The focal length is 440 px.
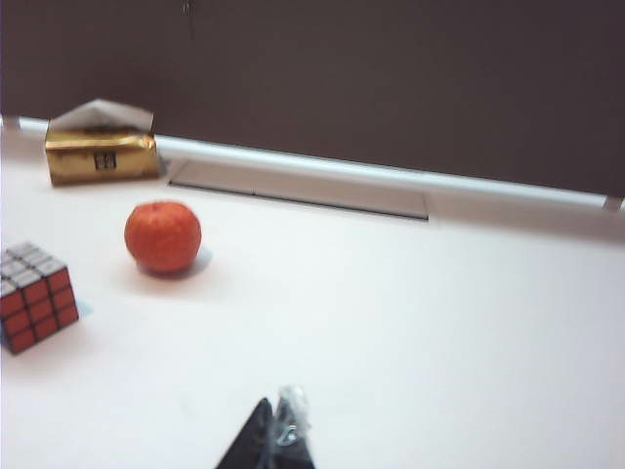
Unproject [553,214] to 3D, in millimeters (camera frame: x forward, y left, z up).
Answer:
(677, -356, 28)

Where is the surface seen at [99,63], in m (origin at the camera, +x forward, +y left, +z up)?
(0.668, 0.328, 0.253)

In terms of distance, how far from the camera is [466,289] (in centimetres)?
48.6

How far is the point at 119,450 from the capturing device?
0.292 meters

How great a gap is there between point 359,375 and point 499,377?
0.396 ft

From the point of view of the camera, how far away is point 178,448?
0.975ft

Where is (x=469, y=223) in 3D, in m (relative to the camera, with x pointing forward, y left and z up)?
(0.622, -0.211, 0.014)

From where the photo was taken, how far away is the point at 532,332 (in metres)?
0.435

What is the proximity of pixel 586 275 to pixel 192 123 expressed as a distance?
0.592m

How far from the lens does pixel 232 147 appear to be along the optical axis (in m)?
0.732

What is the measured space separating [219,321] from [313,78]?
1.316ft

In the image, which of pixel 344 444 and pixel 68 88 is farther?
pixel 68 88

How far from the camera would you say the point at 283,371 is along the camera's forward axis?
0.361m

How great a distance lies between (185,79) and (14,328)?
44.9cm

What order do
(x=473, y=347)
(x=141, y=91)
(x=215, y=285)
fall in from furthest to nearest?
(x=141, y=91) → (x=215, y=285) → (x=473, y=347)

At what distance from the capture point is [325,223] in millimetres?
580

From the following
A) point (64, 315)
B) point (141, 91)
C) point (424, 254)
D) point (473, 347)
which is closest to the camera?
point (64, 315)

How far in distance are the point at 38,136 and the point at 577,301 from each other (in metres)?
0.811

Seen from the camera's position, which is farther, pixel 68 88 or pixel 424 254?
pixel 68 88

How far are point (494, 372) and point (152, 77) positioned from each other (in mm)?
607

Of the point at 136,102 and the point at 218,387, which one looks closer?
the point at 218,387

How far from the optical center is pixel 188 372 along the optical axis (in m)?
0.352

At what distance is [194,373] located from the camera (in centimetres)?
35.2
